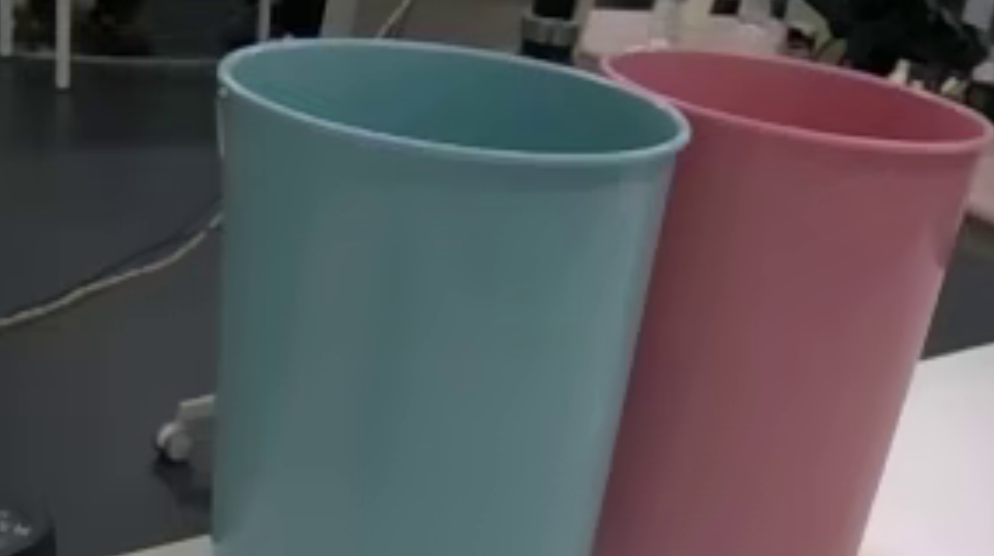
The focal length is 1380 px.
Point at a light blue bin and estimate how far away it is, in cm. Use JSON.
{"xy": [428, 319], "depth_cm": 43.1}
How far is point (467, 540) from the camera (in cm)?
47.2
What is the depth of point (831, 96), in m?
0.637
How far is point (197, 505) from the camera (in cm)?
220.2
